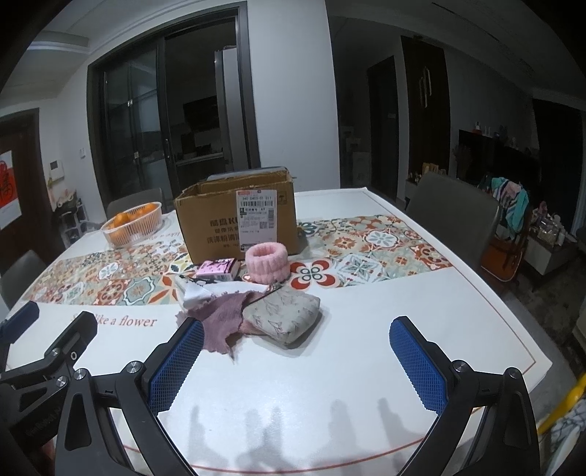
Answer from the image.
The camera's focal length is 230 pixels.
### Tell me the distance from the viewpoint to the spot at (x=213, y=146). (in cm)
333.4

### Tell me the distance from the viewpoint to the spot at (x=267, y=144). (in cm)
148.8

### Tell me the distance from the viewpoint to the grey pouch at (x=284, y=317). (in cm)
27.0

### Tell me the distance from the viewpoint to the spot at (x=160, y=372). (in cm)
6.3

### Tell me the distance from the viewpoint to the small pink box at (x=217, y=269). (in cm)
38.7

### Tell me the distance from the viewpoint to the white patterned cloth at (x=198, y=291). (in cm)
30.9

